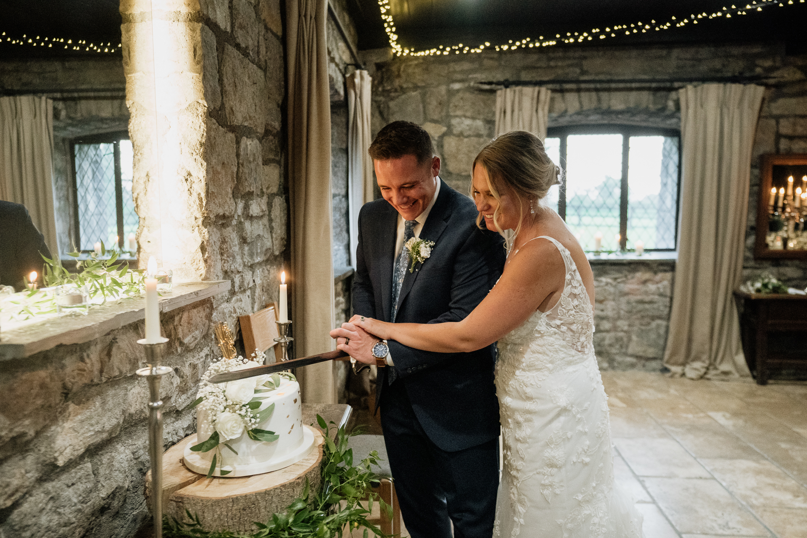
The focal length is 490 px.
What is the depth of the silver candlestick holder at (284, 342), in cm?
150.5
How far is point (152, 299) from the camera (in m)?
0.938
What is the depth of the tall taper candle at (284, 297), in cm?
145.3
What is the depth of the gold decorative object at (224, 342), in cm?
156.3
